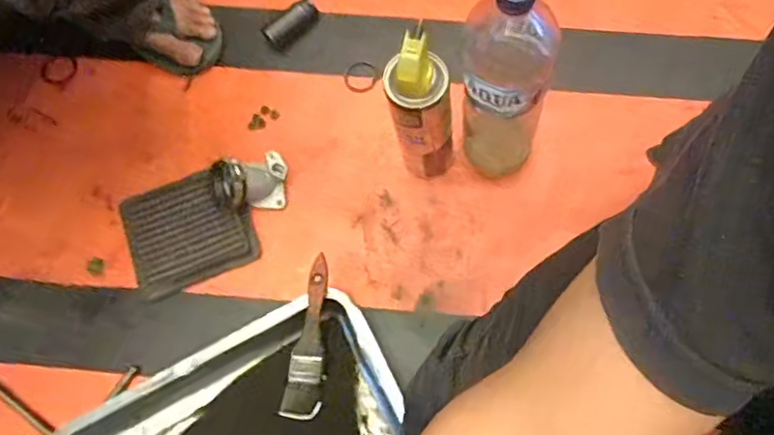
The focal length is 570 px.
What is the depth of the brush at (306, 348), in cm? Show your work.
Edges: (325, 257), (290, 419)
Actual size across the line of sight ≈ 17.9 cm
Size in pixels = √((325 - 290)² + (419 - 257)²) = 166 px
Depth = focal length · actual size / size in pixels = 570 · 17.9 / 166 = 61.5 cm
